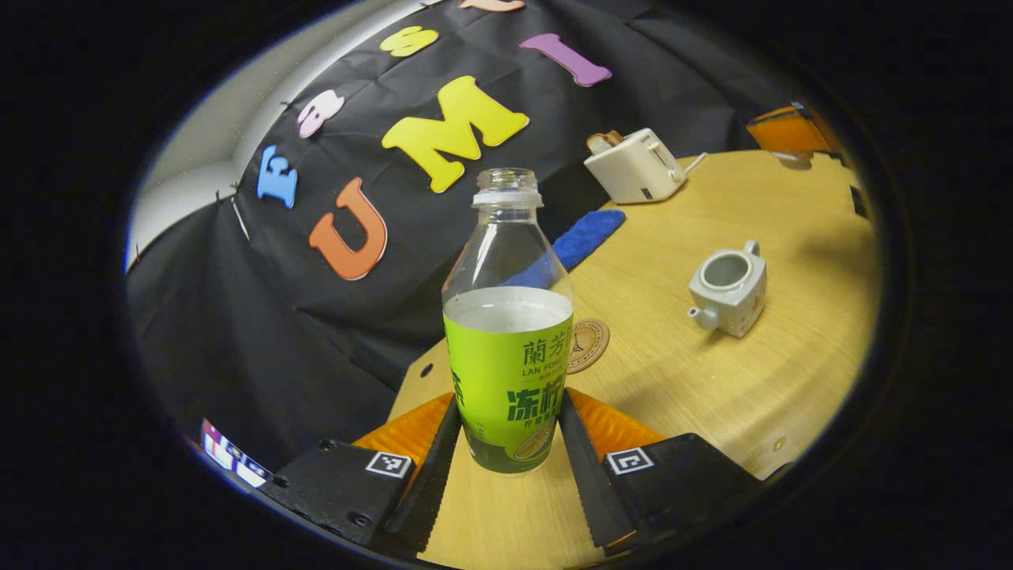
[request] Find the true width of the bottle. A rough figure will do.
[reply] 2 inches
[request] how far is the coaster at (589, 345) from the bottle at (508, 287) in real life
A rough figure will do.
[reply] 9 inches
